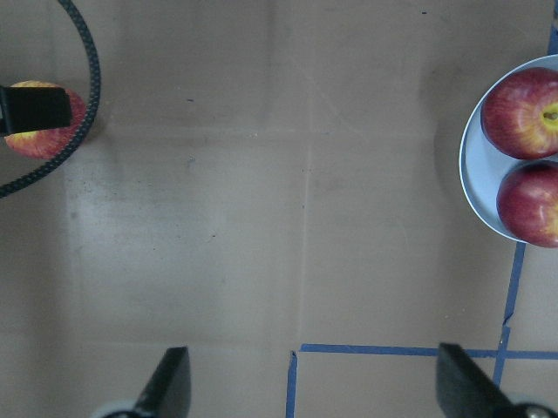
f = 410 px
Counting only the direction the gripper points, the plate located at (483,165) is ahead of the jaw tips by 26 centimeters.
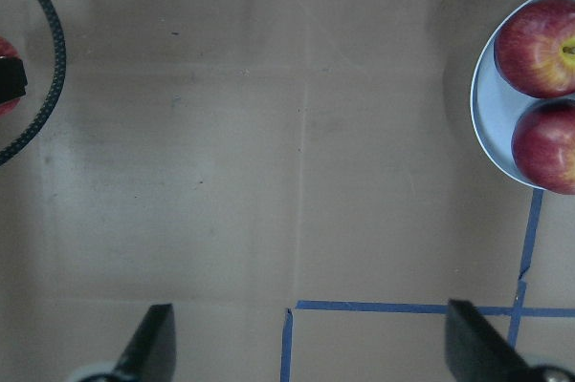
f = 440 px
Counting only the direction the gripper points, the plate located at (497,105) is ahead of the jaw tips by 26 centimeters.
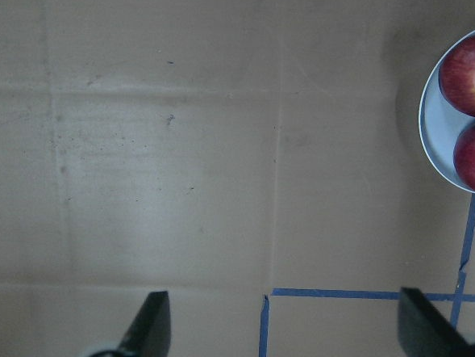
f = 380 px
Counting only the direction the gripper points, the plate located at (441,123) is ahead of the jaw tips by 26 centimeters.
